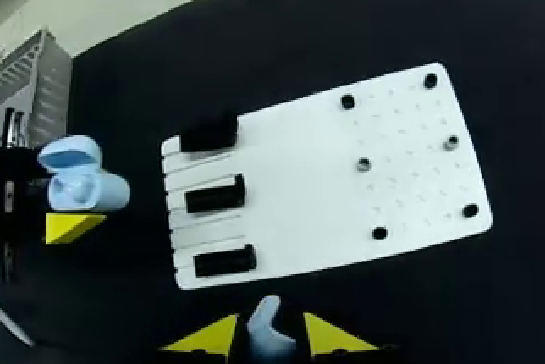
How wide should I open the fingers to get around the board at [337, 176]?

15.9 centimeters

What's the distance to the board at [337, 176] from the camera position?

31.1 centimeters

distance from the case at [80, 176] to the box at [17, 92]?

50.6 centimeters

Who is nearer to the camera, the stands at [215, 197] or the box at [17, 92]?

the stands

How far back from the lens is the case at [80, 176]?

18.3 centimeters

